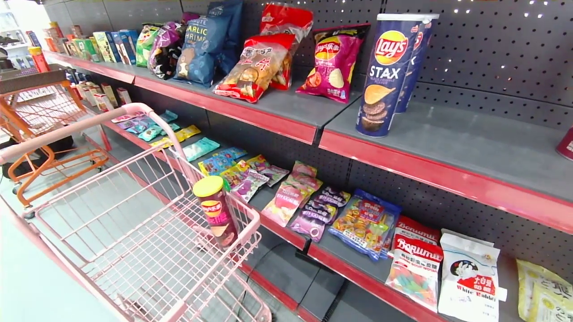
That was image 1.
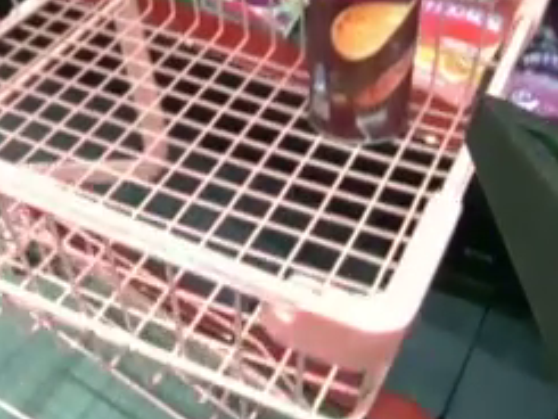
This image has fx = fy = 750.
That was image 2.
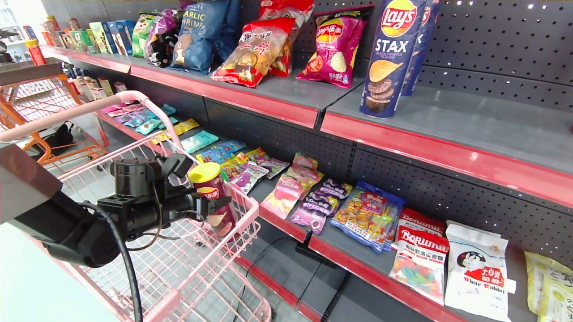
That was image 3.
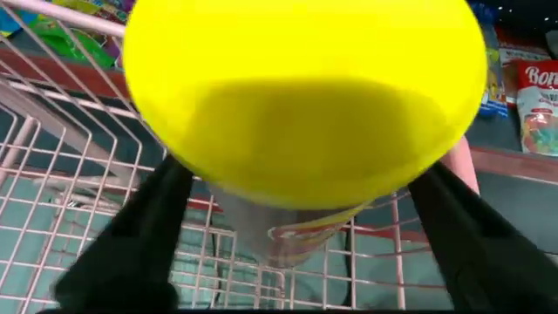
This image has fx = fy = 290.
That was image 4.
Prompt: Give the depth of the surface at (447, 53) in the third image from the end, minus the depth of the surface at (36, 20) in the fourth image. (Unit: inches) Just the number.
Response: 12.7

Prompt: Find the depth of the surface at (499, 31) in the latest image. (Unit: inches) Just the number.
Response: 21.4

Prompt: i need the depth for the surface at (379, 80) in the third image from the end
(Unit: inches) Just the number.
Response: 18.7

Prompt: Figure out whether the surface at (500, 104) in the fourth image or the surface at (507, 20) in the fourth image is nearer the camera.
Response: surface at (500, 104) in the fourth image

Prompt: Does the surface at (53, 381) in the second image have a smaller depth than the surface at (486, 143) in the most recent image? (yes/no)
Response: no

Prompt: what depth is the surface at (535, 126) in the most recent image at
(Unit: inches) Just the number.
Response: 17.7

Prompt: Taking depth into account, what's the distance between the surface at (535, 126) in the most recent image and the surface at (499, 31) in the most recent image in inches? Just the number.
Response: 8.5

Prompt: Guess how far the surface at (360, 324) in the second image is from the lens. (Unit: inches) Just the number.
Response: 10.6

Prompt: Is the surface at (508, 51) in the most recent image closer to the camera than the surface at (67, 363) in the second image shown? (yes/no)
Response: yes

